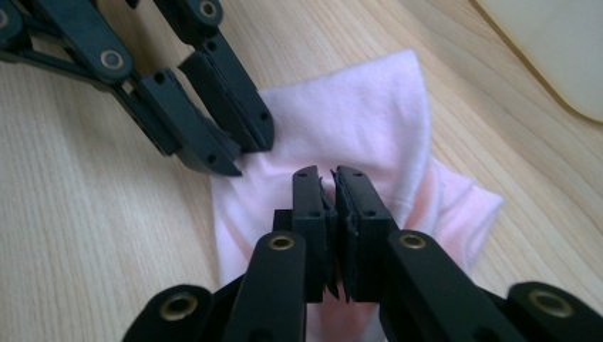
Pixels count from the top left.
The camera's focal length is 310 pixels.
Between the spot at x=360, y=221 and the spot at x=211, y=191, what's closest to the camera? spot at x=360, y=221
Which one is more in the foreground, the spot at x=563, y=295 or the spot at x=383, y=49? spot at x=563, y=295
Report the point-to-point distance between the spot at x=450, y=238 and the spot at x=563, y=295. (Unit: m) 0.066
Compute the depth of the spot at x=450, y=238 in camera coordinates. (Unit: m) 0.115
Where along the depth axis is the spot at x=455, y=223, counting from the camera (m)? 0.118
